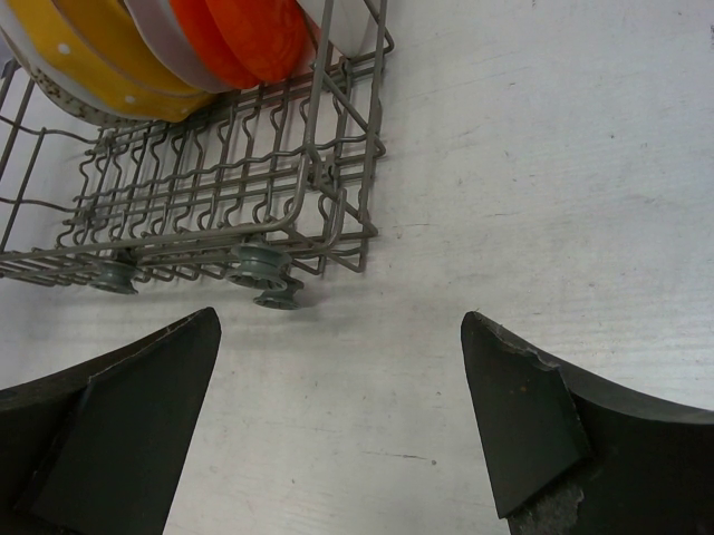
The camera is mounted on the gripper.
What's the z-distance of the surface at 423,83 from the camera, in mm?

298

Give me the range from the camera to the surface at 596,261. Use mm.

216

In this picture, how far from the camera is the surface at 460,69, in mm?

286

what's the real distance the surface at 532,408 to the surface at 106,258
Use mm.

267

